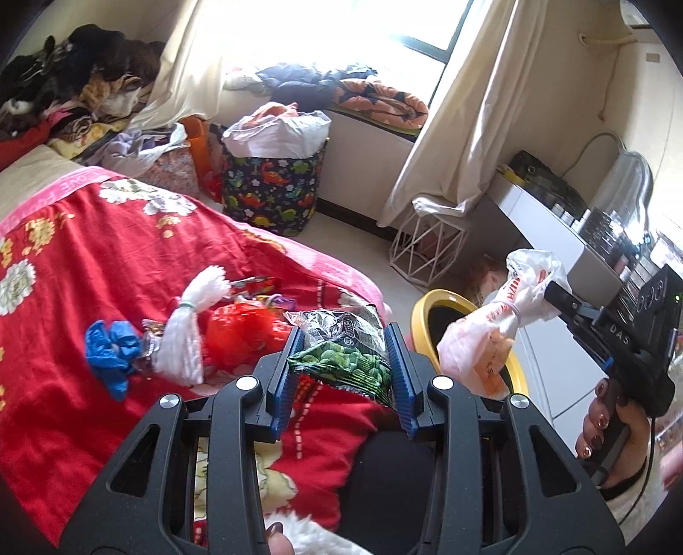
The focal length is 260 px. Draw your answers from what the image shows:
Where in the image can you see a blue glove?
(109, 350)

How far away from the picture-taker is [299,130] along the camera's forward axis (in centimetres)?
101.1

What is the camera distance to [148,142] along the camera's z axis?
2.931 ft

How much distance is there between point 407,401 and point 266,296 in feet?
0.88

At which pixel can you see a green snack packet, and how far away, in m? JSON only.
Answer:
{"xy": [342, 357], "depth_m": 0.096}

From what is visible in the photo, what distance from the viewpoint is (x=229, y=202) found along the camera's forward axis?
4.110ft

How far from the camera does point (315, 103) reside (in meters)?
1.20

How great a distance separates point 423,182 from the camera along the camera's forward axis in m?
1.26

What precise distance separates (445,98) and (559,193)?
775 millimetres

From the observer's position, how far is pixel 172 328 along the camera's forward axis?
19.9 cm

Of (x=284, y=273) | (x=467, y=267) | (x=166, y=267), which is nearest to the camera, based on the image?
(x=166, y=267)

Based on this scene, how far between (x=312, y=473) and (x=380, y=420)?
0.469ft

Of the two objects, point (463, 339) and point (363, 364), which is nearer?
point (363, 364)

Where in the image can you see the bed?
(86, 273)

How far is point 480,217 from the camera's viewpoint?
1370 millimetres

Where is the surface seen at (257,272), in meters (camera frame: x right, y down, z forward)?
(-0.115, 0.001, 0.352)

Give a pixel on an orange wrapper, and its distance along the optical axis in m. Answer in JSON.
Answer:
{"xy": [243, 329], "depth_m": 0.222}

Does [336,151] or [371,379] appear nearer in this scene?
[371,379]

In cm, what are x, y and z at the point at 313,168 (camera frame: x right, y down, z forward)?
(-12.9, -48.9, 117.8)

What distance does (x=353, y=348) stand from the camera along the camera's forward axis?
10.3 centimetres

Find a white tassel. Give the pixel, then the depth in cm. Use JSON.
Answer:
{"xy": [188, 337], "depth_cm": 20.3}

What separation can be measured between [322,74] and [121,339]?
5.085 ft
